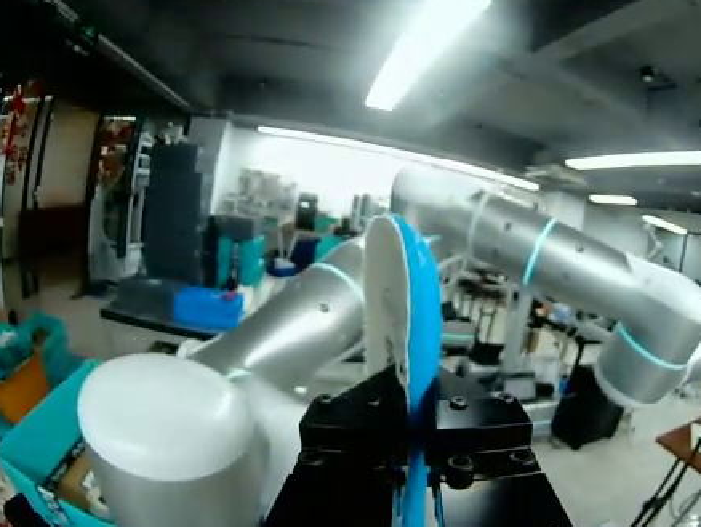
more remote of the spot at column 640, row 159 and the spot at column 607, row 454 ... spot at column 640, row 159
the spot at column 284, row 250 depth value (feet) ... 15
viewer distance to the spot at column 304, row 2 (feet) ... 8
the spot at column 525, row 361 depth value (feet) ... 7
